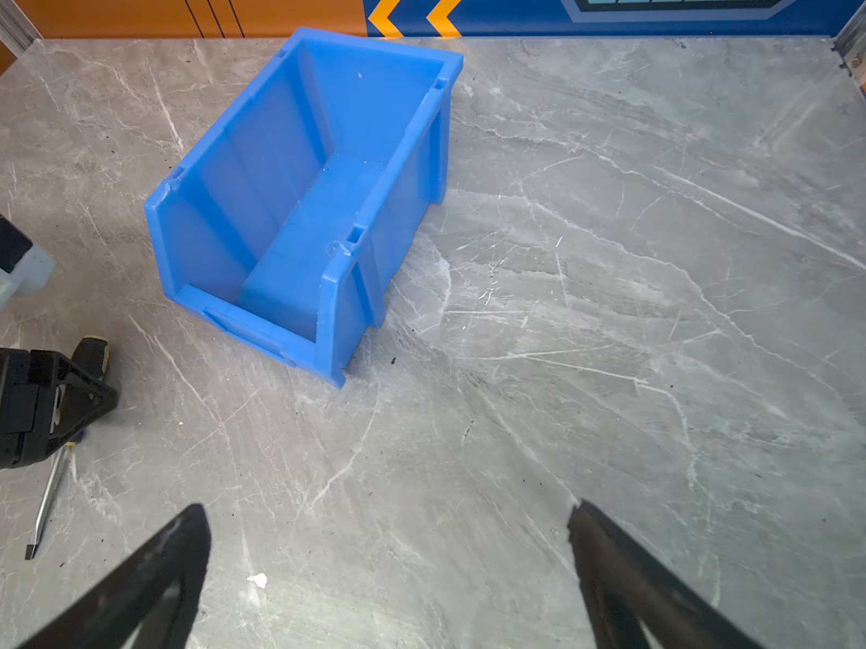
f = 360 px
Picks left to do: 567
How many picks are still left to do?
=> 567 picks
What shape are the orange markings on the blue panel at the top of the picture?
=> They are chevrons, like arrowheads pointing left.
From the gripper's perspective, how far above or below its aim is the small white fleck located at (256, 580)?
=> Down by 6.8 inches.
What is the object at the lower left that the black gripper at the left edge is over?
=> It looks like a screwdriver with a dark handle and a metal shaft.
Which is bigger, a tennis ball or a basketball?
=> A basketball is bigger than a tennis ball.
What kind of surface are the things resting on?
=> A grey marble-patterned surface
